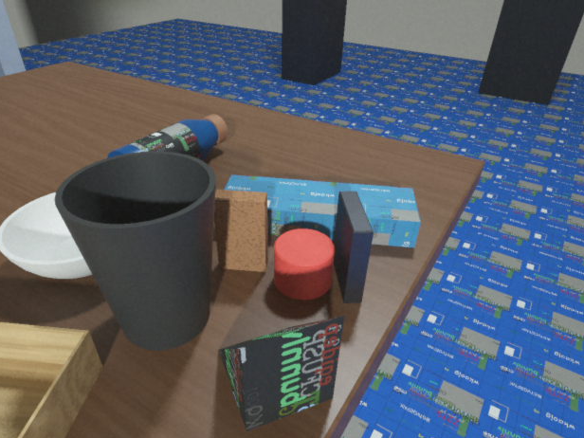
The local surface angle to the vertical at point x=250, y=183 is 90 deg.
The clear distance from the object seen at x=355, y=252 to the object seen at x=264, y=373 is 0.037 meters.
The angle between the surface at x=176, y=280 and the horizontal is 83 deg.
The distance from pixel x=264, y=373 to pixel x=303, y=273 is 0.085 meters.
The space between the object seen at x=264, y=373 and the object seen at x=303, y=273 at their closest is 0.022 meters.
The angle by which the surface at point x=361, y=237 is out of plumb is 1 deg.
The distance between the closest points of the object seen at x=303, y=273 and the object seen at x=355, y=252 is 0.004 meters.
